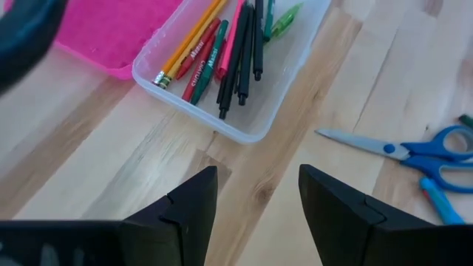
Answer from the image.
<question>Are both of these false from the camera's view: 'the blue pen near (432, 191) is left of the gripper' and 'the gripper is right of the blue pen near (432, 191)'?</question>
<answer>yes</answer>
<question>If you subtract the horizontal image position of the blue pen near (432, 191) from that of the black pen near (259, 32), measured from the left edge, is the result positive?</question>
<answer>no</answer>
